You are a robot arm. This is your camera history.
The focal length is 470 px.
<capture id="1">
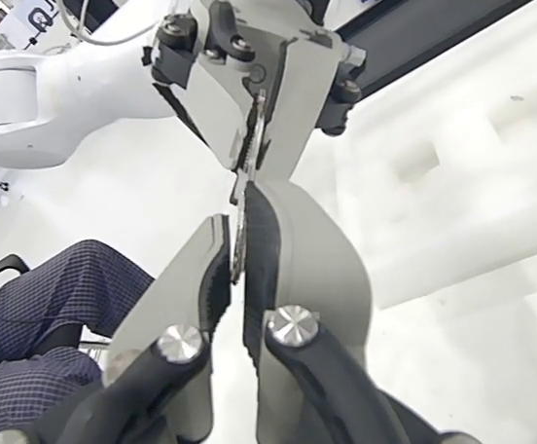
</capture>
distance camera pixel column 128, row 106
About 403 mm
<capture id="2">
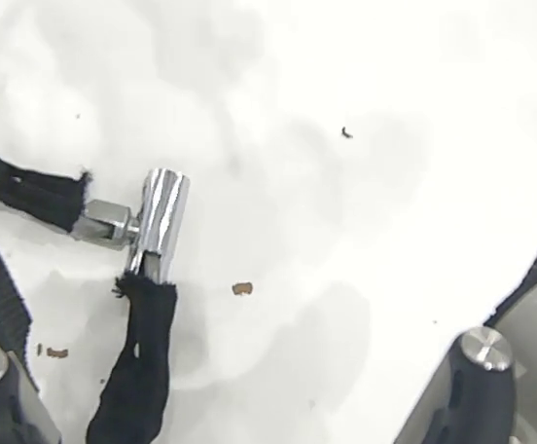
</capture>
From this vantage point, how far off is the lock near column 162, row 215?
About 188 mm
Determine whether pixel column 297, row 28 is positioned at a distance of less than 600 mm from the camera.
Yes
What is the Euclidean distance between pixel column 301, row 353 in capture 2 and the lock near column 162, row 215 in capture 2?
About 86 mm
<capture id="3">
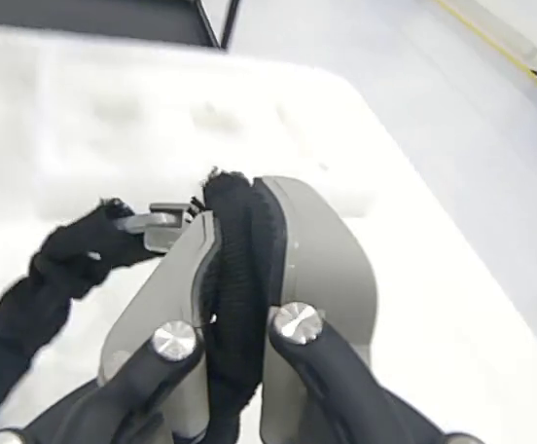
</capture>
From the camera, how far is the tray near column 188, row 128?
About 410 mm
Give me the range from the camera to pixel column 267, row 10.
About 2402 mm
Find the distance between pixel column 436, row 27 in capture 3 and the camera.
About 3036 mm
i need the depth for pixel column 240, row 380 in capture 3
About 114 mm
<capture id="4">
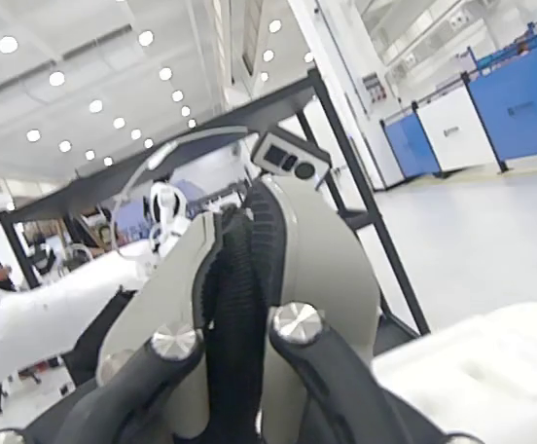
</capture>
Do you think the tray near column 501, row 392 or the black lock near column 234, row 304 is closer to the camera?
The black lock
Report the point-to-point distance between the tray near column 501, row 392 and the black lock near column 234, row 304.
About 401 mm
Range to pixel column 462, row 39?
About 5708 mm
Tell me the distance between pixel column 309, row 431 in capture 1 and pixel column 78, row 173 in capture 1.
About 3851 mm
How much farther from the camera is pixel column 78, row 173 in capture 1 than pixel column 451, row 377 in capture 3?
3234 mm
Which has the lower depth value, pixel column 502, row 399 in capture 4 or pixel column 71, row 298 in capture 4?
Pixel column 502, row 399 in capture 4
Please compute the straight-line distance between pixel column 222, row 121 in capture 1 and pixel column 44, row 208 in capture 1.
About 3774 mm
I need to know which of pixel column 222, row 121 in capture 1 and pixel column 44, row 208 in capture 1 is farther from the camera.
Pixel column 44, row 208 in capture 1
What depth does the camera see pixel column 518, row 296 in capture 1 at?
About 307 mm
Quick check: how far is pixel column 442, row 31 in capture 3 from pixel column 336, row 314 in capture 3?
About 3359 mm
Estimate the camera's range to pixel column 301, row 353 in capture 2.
About 208 mm
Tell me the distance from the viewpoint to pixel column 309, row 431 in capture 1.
About 83 mm
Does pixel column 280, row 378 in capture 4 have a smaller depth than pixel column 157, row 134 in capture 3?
Yes
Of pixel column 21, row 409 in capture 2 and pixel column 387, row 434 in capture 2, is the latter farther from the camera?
Yes
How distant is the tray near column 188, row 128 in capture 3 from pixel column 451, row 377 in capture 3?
About 297 mm
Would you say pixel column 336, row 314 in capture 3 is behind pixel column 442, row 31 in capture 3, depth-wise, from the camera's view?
No
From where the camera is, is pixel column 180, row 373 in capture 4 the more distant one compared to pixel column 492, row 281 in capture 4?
No
